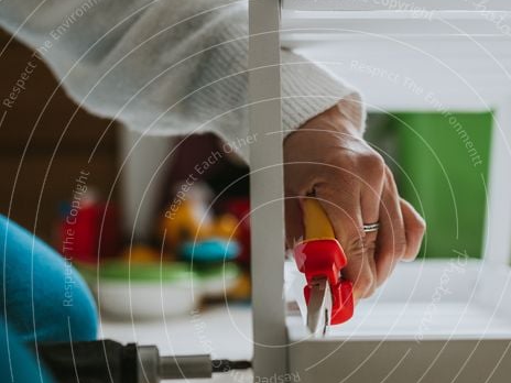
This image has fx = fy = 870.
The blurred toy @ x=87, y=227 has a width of 0.10 meters.
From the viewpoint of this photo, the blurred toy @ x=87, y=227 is 1.42 meters away.
